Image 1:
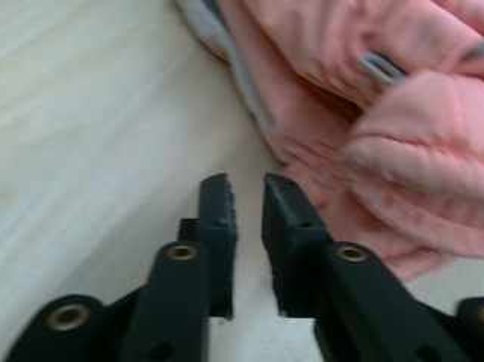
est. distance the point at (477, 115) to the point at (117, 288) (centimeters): 13
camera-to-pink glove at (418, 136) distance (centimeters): 9
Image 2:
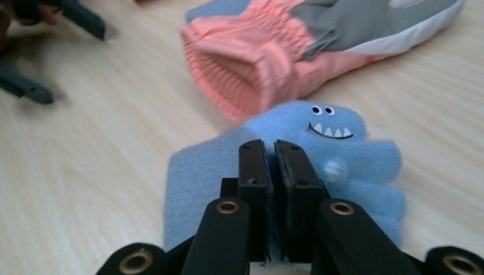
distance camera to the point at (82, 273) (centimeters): 16
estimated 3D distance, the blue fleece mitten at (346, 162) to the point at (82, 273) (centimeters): 16
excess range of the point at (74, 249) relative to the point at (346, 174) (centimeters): 6
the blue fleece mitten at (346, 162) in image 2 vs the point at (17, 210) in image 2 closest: blue fleece mitten at (346, 162) in image 2
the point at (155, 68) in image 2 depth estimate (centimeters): 24
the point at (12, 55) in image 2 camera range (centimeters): 29
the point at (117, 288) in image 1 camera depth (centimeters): 13
